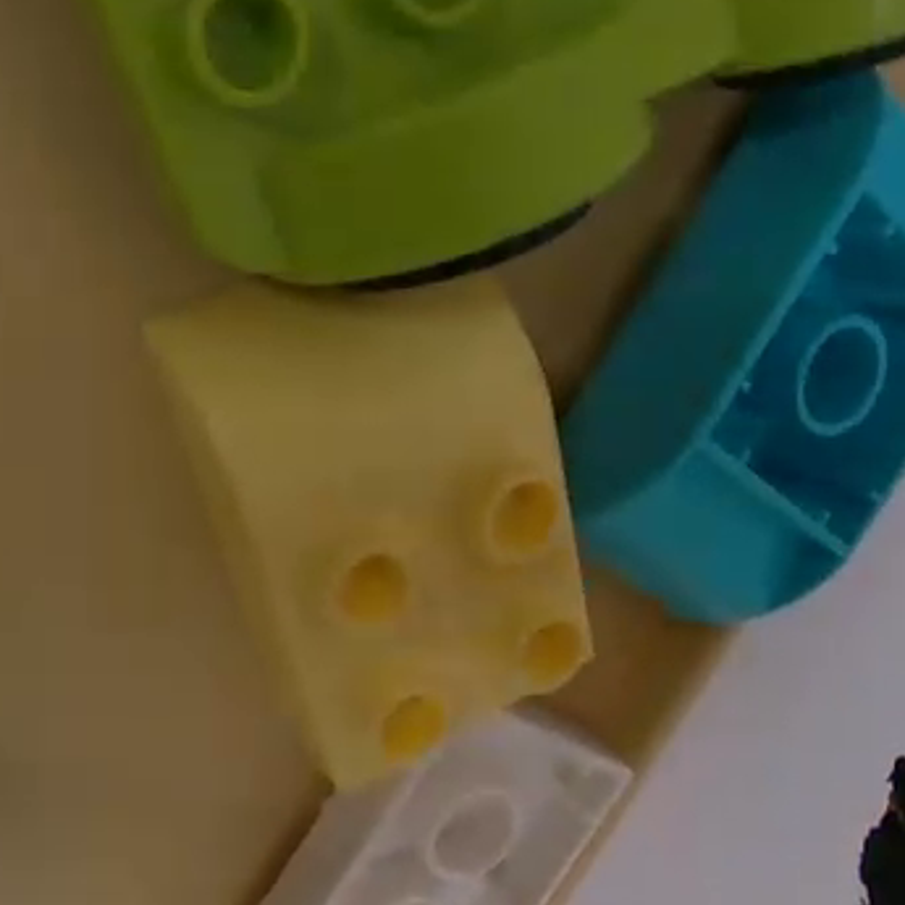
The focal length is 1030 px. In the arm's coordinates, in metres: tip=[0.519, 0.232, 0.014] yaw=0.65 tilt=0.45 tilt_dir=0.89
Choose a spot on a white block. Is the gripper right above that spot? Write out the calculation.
White block: pixel (392, 887)
Going straight down, the gripper lands at: (324, 786)
Error right in the image ≈ 0.012 m
Error up in the image ≈ -0.024 m
Image right, in the arm's axes = (cos(yaw), sin(yaw)) = (cos(0.65), sin(0.65)) = (0.796, 0.605)
Image up, in the arm's axes = (-sin(yaw), cos(yaw)) = (-0.605, 0.796)
Move = error right × image right + error up × image up = 0.012 × (0.796, 0.605) + (-0.024) × (-0.605, 0.796) = (0.024, -0.012) m
Goal = tip + move = (0.519, 0.232) + (0.024, -0.012) = (0.543, 0.220) m
Length of the move = √(0.024² + (-0.012)²) = 0.027 m
Lined up (within 0.02 m)? 0.027 ≥ 0.02, so no
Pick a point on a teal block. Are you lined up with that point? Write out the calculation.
Teal block: pixel (706, 360)
Going straight down, the gripper lands at: (324, 786)
Error right in the image ≈ 0.044 m
Error up in the image ≈ 0.040 m
Image right, in the arm's axes = (cos(yaw), sin(yaw)) = (cos(0.65), sin(0.65)) = (0.796, 0.605)
Image up, in the arm's axes = (-sin(yaw), cos(yaw)) = (-0.605, 0.796)
Move = error right × image right + error up × image up = 0.044 × (0.796, 0.605) + 0.040 × (-0.605, 0.796) = (0.011, 0.058) m
Goal = tip + move = (0.519, 0.232) + (0.011, 0.058) = (0.530, 0.290) m
Length of the move = √(0.011² + 0.058²) = 0.059 m
Lined up (within 0.02 m)? 0.059 ≥ 0.02, so no
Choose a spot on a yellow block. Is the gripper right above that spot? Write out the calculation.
Yellow block: pixel (289, 452)
Going straight down, the gripper lands at: (324, 786)
Error right in the image ≈ -0.002 m
Error up in the image ≈ 0.035 m
Image right, in the arm's axes = (cos(yaw), sin(yaw)) = (cos(0.65), sin(0.65)) = (0.796, 0.605)
Image up, in the arm's axes = (-sin(yaw), cos(yaw)) = (-0.605, 0.796)
Move = error right × image right + error up × image up = -0.002 × (0.796, 0.605) + 0.035 × (-0.605, 0.796) = (-0.023, 0.027) m
Goal = tip + move = (0.519, 0.232) + (-0.023, 0.027) = (0.496, 0.259) m
Length of the move = √((-0.023)² + 0.027²) = 0.035 m
Lined up (within 0.02 m)? 0.035 ≥ 0.02, so no
